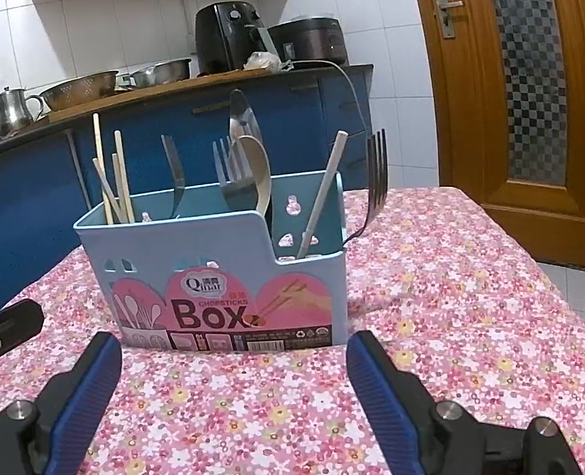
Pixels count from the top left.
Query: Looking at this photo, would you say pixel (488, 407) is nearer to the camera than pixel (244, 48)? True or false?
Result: true
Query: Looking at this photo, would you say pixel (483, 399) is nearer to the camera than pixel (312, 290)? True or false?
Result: true
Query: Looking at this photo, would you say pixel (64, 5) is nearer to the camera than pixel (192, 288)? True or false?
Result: false
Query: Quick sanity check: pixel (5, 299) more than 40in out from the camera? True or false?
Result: false
